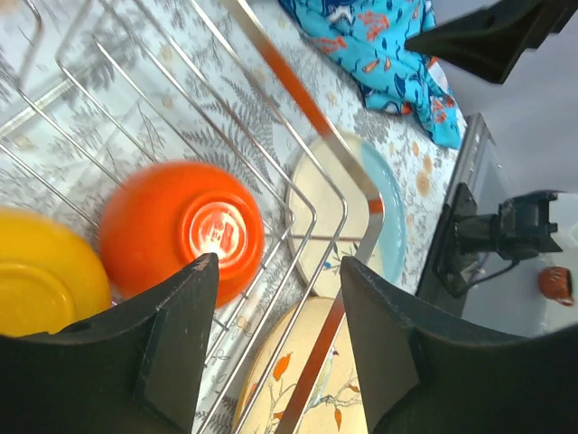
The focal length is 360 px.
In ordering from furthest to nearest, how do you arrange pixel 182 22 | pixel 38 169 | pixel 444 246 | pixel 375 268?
pixel 444 246, pixel 375 268, pixel 182 22, pixel 38 169

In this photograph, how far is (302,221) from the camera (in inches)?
14.62

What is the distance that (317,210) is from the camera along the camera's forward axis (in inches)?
15.21

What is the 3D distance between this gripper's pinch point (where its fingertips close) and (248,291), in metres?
0.172

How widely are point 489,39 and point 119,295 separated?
28.9cm

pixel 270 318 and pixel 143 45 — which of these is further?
pixel 270 318

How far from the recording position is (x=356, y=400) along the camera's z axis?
0.381m

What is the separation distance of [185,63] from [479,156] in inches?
25.04

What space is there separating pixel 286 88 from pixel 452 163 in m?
0.490

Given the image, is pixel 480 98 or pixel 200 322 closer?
pixel 200 322

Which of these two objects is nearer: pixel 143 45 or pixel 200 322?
pixel 200 322

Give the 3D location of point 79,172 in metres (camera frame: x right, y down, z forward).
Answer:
(-0.139, -0.033, 0.241)

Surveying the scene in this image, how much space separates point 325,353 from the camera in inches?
8.51

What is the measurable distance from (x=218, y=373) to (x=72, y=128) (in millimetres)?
217

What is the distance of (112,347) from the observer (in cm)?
6.0

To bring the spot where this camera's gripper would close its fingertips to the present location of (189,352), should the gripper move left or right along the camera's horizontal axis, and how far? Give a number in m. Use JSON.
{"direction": "left", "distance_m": 0.027}

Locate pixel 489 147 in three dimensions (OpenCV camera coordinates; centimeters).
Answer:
(44.0, -15.4, 74.6)

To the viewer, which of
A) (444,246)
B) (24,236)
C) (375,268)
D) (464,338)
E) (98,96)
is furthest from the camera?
(444,246)

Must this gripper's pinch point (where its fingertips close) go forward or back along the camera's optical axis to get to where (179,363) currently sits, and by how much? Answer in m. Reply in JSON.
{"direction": "back", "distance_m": 0.052}

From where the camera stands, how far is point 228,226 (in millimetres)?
211

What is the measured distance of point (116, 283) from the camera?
0.203 metres

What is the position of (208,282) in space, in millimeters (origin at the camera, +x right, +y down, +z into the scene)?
(-28, 24, 134)

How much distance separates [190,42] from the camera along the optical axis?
30.8 centimetres

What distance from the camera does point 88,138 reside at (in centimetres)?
24.8

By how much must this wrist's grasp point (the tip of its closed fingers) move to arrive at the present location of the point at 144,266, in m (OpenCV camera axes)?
(-0.073, 0.007, 0.043)

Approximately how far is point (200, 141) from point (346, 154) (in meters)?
0.128

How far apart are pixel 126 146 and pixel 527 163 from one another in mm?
826
